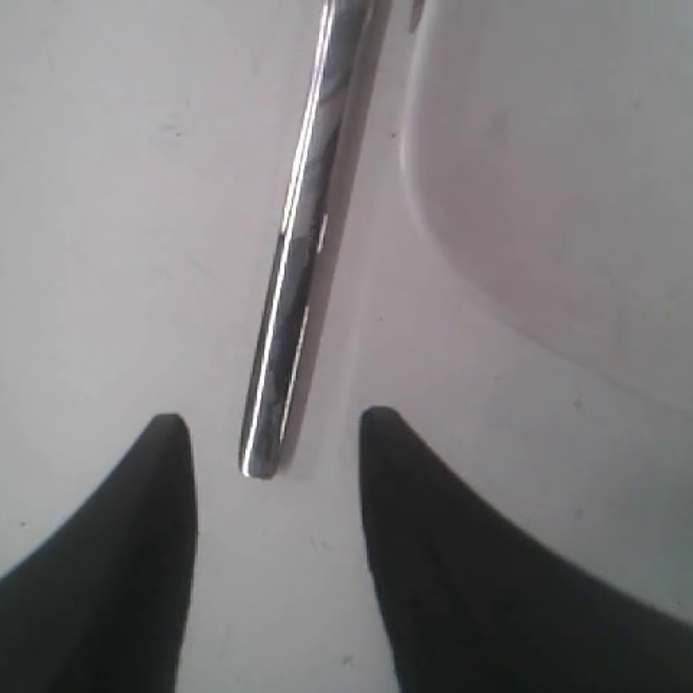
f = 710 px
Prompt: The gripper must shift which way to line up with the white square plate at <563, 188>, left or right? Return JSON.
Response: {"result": "right"}

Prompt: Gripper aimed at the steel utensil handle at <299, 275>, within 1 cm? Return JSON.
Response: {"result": false}

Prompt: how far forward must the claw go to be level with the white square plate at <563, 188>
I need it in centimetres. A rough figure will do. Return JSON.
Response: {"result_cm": 4}

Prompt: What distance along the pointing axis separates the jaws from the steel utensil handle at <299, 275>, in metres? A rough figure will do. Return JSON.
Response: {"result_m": 0.05}

